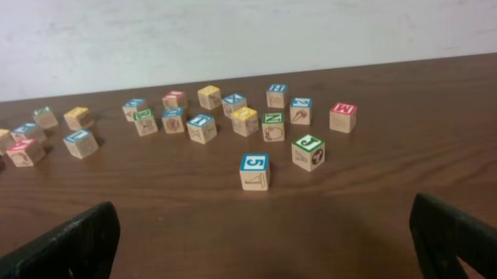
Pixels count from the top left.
How far across, left or right, is the yellow-topped cube at (244, 116) from the jaws?
22mm left

If the gripper moves 480mm in the direction it points, is it still short of the yellow-topped cube at (244, 116), or not? (yes/no)
No

